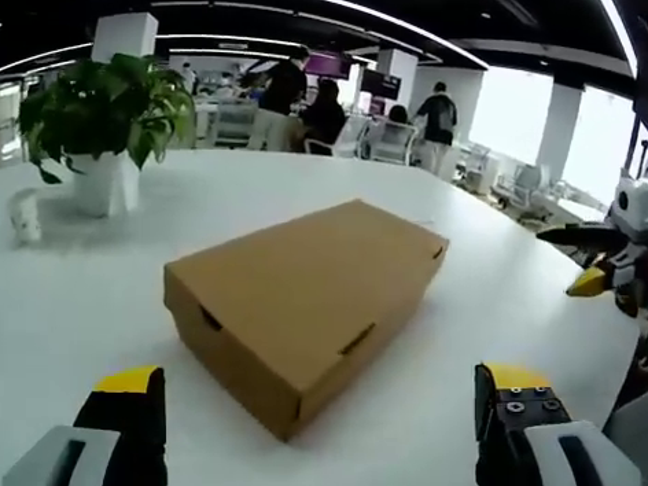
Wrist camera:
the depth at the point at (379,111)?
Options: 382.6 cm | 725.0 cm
382.6 cm
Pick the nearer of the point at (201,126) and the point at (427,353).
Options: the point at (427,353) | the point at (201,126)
the point at (427,353)
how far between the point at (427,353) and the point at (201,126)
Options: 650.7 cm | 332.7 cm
332.7 cm
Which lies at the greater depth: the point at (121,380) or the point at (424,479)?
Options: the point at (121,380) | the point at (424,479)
the point at (424,479)
